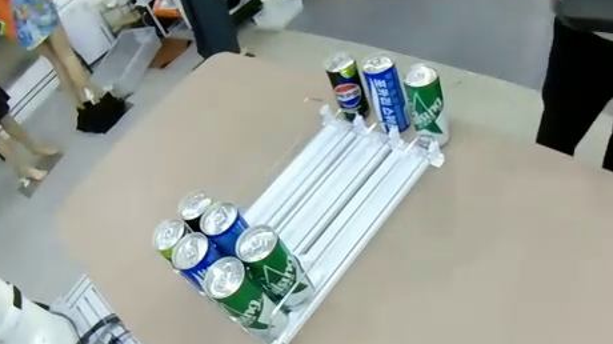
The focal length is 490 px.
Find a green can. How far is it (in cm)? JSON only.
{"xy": [423, 84], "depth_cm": 65.2}
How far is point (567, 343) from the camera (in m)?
0.528
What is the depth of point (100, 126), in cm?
273.5
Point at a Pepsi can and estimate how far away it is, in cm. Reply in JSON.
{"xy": [343, 70], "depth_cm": 74.9}
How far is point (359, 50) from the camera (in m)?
2.485
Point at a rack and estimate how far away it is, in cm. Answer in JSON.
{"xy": [351, 176], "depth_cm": 75.4}
